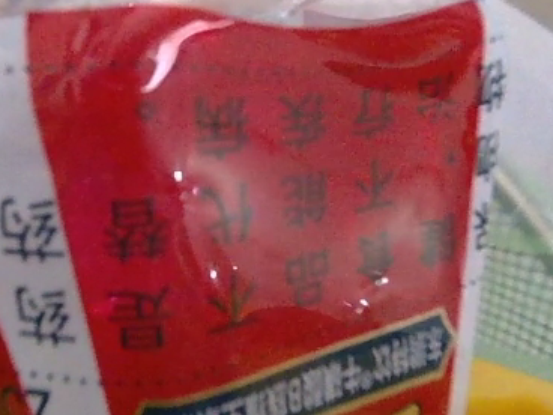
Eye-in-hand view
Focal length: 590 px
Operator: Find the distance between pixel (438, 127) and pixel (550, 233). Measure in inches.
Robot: 3.9 inches
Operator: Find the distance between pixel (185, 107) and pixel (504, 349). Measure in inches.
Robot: 5.1 inches
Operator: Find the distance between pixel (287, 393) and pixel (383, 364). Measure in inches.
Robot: 0.4 inches
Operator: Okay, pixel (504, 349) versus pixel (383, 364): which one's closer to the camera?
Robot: pixel (383, 364)
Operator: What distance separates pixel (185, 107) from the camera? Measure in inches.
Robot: 2.0 inches
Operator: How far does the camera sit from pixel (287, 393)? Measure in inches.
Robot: 2.2 inches
